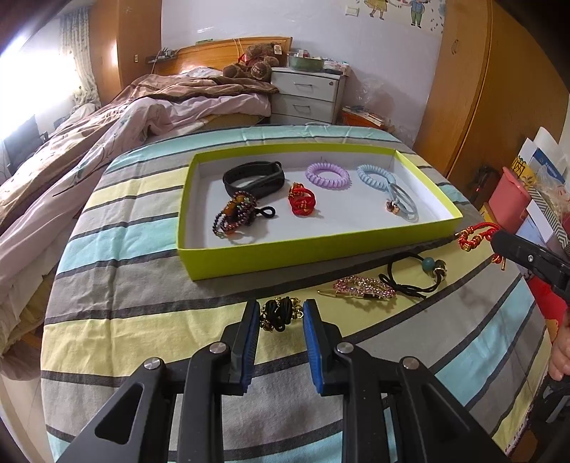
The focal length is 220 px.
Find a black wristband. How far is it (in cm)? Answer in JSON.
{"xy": [271, 182], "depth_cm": 21.0}
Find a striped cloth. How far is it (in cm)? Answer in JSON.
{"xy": [125, 302], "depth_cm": 13.0}
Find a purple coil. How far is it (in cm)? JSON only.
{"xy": [333, 183], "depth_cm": 23.0}
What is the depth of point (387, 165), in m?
0.28
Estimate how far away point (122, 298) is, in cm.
13.2
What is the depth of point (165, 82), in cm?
114.4
